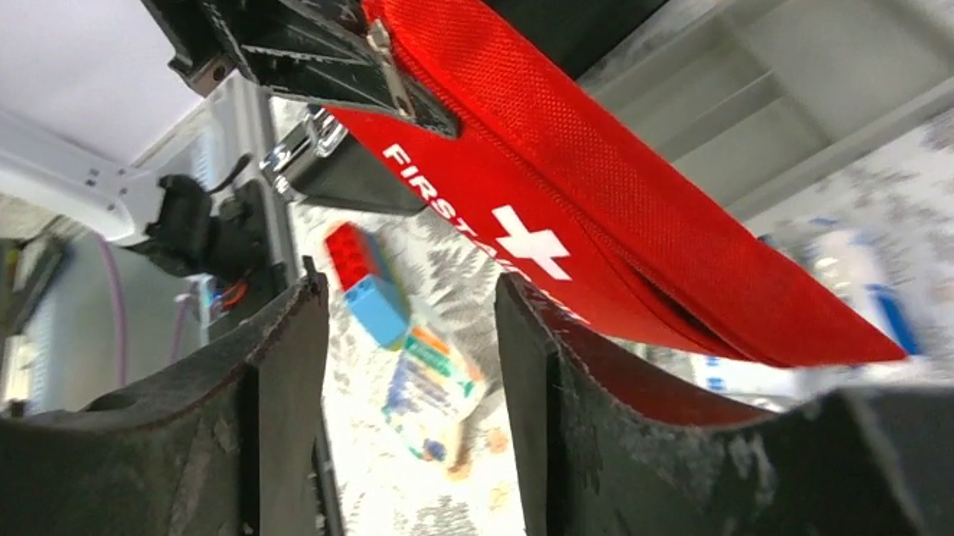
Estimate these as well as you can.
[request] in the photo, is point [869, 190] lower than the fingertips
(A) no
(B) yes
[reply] A
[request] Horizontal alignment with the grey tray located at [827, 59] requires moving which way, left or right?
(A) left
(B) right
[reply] B
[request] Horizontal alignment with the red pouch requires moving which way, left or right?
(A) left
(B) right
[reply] B
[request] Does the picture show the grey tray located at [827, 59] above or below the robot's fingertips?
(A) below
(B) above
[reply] B
